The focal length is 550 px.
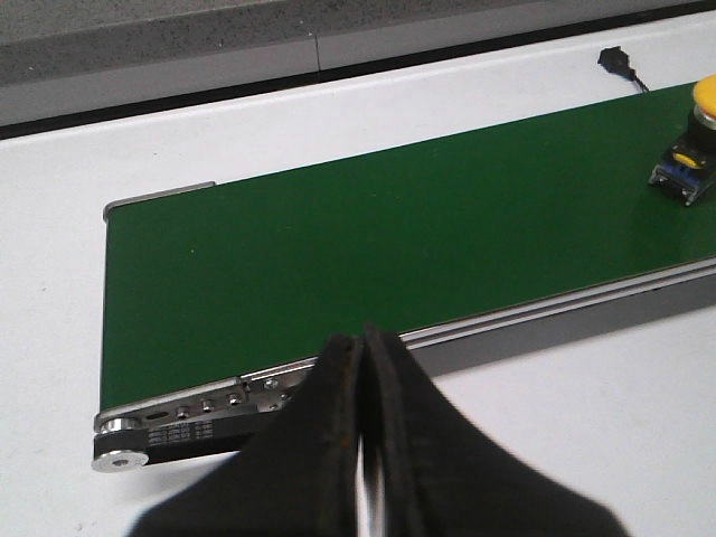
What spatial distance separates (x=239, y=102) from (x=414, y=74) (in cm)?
17.9

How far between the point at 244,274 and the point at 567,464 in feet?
0.745

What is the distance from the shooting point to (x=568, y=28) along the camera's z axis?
23.05 inches

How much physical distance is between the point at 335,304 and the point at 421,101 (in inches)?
11.20

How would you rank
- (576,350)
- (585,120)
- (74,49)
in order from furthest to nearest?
1. (74,49)
2. (585,120)
3. (576,350)

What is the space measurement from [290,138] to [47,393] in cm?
28.6

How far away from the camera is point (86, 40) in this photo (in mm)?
478

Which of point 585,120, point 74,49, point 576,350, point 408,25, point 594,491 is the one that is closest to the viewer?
point 594,491

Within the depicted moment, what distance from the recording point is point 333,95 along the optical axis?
21.67 inches

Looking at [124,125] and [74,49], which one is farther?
[124,125]

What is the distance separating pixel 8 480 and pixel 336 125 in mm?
373

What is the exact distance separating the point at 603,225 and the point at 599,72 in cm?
26.7

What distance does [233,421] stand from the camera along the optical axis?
304mm

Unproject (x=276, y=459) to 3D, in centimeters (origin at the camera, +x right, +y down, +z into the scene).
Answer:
(-1.0, 2.7, 6.8)

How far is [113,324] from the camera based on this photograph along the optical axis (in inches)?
12.98

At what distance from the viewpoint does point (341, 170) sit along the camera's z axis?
0.394m

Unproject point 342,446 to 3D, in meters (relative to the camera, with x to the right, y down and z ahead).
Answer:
(-0.002, 0.027, 0.072)

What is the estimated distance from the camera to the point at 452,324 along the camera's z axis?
1.043ft

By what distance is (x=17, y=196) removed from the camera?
1.608 ft

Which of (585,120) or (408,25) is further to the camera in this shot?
(408,25)

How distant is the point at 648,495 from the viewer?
318mm

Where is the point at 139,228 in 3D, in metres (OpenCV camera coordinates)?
(-0.148, -0.010, 0.372)

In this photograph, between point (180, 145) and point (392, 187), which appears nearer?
point (392, 187)
